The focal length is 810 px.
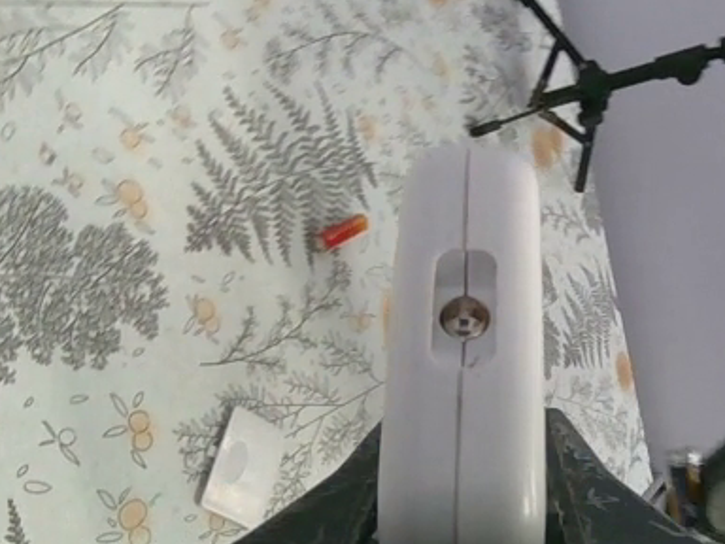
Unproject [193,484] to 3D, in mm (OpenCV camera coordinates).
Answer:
(-71, 91, 358)

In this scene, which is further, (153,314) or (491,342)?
(153,314)

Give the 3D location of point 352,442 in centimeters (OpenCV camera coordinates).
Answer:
(-0.5, 9.3, 44.2)

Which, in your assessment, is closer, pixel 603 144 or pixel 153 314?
pixel 153 314

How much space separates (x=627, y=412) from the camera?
766mm

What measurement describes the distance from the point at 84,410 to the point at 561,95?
47.1 centimetres

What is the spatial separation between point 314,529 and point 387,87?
0.465 metres

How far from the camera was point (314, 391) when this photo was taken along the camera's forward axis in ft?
1.399

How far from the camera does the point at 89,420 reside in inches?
12.90

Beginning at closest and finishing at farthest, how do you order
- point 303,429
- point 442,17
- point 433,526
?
point 433,526 < point 303,429 < point 442,17

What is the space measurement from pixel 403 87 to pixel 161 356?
0.269 meters

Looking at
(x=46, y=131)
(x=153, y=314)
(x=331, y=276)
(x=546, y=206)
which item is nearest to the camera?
(x=46, y=131)

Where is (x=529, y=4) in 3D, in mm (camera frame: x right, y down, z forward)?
(147, -233, 708)

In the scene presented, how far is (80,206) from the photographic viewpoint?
0.342 metres

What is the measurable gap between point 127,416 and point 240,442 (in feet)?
0.199

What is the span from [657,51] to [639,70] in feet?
0.580

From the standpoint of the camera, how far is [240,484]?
37.7 centimetres

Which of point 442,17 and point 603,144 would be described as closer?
point 442,17

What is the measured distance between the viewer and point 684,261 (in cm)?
77.8

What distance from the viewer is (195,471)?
0.361 meters

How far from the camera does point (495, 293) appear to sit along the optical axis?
0.297 feet

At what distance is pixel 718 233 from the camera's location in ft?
2.481

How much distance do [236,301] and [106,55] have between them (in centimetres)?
11.9
